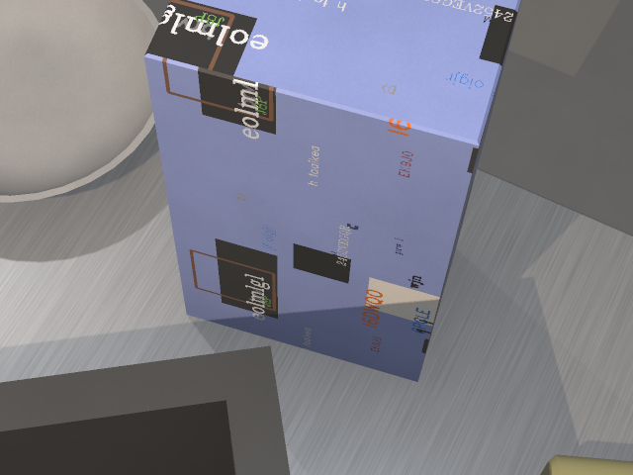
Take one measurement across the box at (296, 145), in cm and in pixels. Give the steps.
Actual size ≈ 9.2 cm
Edge pixels: (152, 107), (469, 191)
Size in pixels = √((469 − 152)² + (191 − 107)²) = 328 px
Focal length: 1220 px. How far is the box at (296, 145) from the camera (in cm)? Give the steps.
Depth = focal length × actual size / size in pixels = 1220 × 9.2 / 328 = 34.2 cm
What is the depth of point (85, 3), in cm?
51.9
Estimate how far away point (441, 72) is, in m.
0.321
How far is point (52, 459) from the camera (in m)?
0.284
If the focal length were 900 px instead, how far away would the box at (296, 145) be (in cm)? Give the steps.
Depth = focal length × actual size / size in pixels = 900 × 9.2 / 328 = 25.2 cm
